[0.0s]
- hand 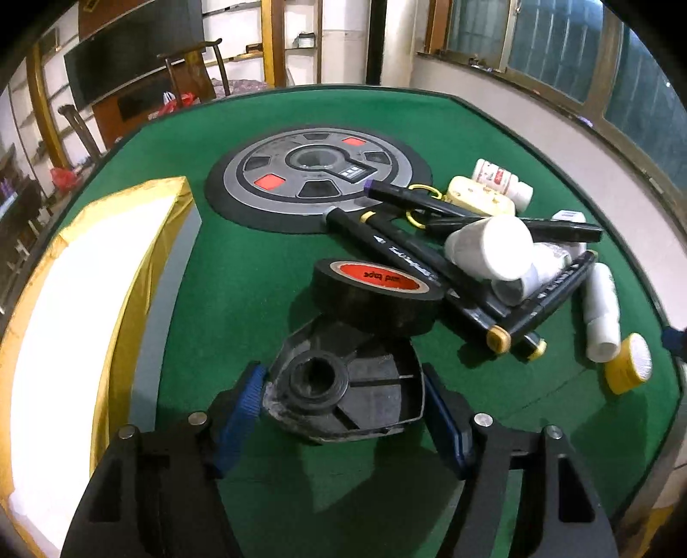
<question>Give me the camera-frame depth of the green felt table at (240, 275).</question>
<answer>From the viewpoint of this photo, the green felt table at (240, 275) is 0.157 meters away.</answer>
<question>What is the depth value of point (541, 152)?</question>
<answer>Relative to the camera, point (541, 152) sits at a depth of 0.342 meters.</answer>
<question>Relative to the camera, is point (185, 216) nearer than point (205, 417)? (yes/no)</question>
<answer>no</answer>
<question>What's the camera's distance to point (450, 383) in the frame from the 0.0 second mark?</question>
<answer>Along the camera's viewing axis, point (450, 383) in the frame from the 0.0 second mark is 0.122 meters out.</answer>
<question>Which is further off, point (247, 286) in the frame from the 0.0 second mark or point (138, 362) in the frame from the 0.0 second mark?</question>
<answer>Of point (247, 286) in the frame from the 0.0 second mark and point (138, 362) in the frame from the 0.0 second mark, the more remote from the camera is point (247, 286) in the frame from the 0.0 second mark.</answer>
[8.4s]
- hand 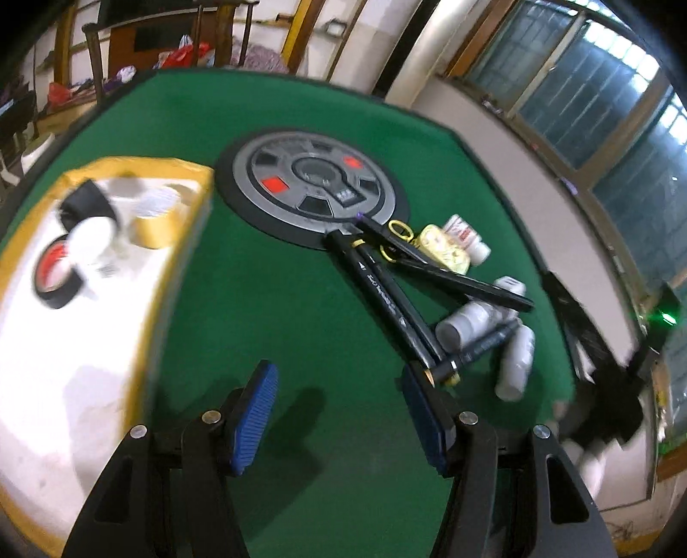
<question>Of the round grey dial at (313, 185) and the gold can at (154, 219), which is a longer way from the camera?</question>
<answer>Comparing the gold can at (154, 219) and the round grey dial at (313, 185), the more distant object is the round grey dial.</answer>
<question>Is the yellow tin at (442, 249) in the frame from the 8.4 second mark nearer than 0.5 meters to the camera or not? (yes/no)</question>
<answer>yes</answer>
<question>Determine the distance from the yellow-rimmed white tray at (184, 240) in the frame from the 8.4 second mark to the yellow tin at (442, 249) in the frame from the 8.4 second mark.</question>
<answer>In the real scene, the yellow-rimmed white tray at (184, 240) in the frame from the 8.4 second mark and the yellow tin at (442, 249) in the frame from the 8.4 second mark are separated by 0.240 meters, point to point.</answer>
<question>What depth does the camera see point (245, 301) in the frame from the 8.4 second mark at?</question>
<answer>The estimated depth of point (245, 301) in the frame from the 8.4 second mark from the camera is 0.175 meters.</answer>
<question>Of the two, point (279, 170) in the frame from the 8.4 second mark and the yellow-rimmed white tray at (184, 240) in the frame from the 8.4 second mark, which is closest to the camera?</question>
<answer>Of point (279, 170) in the frame from the 8.4 second mark and the yellow-rimmed white tray at (184, 240) in the frame from the 8.4 second mark, nearest the camera position is the yellow-rimmed white tray at (184, 240) in the frame from the 8.4 second mark.</answer>
